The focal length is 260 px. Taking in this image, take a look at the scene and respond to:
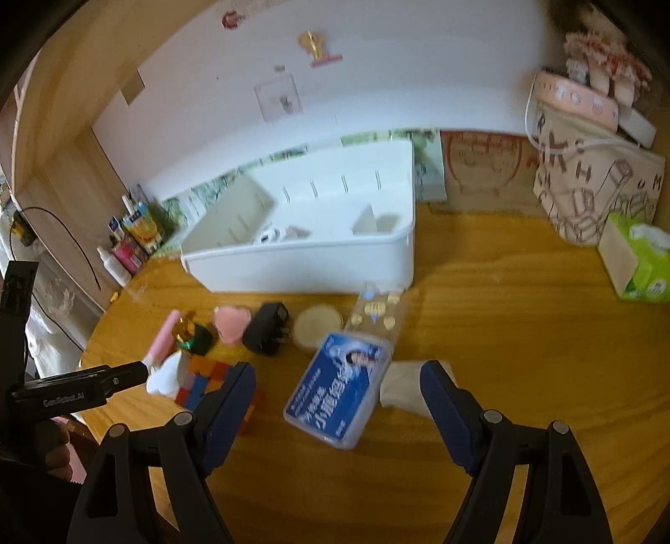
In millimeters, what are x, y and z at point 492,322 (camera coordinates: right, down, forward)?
(147, 25, 217)

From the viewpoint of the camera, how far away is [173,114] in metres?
0.338

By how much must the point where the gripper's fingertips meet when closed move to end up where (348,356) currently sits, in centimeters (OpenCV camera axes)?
(0.6, 1.2, 7.2)

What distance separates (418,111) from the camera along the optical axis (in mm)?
293

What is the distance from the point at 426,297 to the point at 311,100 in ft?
1.094

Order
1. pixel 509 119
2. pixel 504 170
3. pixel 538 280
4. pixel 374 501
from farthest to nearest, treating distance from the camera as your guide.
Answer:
pixel 504 170 > pixel 509 119 > pixel 538 280 > pixel 374 501

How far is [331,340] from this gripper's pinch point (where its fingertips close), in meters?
0.087

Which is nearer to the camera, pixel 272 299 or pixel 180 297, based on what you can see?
pixel 272 299

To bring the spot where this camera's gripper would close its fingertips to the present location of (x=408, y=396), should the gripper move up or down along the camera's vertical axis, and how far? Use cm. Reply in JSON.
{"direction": "down", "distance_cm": 3.9}

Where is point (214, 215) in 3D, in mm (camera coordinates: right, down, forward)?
(-202, -129, 370)

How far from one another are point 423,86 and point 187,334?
451 millimetres

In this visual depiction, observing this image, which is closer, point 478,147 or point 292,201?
point 478,147

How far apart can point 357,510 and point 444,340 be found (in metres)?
0.167

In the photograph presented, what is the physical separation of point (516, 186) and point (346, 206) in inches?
11.61

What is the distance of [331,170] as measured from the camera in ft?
1.320

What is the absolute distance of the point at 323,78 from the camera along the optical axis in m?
0.279

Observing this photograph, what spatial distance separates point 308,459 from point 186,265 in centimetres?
27.7

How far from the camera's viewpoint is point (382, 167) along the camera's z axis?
0.376 m

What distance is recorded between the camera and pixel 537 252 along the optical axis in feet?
0.808

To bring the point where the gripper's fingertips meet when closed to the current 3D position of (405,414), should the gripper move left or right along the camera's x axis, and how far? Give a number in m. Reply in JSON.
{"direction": "right", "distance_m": 0.053}

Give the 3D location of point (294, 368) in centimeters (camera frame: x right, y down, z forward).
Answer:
(-4.4, 7.2, 24.5)

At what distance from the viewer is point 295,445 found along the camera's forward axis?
0.641ft

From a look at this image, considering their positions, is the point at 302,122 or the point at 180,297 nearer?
the point at 302,122

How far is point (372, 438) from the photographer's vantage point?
18.5cm

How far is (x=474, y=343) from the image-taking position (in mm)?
210

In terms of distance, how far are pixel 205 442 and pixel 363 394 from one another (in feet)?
0.434

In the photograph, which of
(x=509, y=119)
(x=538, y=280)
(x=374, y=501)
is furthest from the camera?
(x=509, y=119)
